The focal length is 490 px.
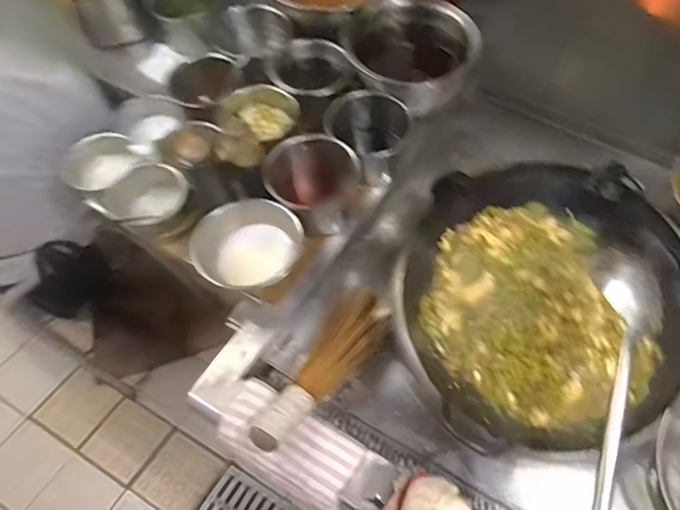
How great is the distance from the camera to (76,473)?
5.010 ft

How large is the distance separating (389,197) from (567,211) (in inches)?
14.26

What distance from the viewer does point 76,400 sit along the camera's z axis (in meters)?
1.64

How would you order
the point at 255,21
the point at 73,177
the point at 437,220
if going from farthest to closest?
1. the point at 255,21
2. the point at 73,177
3. the point at 437,220

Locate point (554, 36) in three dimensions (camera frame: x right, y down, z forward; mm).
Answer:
(558, -561, 1229)

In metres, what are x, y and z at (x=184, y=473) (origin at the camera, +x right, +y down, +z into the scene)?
(-0.431, 0.630, 1.471)

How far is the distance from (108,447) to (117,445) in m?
0.03

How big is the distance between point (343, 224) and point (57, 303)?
1218 millimetres

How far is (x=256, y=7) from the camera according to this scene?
1.07 m

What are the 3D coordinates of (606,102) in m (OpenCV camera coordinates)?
(0.719, -0.409, 1.248)

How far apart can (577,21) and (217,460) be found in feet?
5.08

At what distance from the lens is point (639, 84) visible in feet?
3.93

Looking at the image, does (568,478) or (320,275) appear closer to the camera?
(568,478)

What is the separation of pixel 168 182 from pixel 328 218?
30.4cm

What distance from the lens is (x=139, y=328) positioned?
5.979 ft

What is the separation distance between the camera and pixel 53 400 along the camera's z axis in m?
1.64

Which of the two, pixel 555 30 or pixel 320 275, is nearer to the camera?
pixel 320 275

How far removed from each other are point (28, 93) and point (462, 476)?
1.04 meters

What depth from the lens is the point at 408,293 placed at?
0.88m

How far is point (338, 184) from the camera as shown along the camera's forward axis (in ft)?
2.93

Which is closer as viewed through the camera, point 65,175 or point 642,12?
point 65,175

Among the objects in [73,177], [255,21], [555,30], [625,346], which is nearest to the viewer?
[625,346]

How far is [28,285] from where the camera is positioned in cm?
125.4
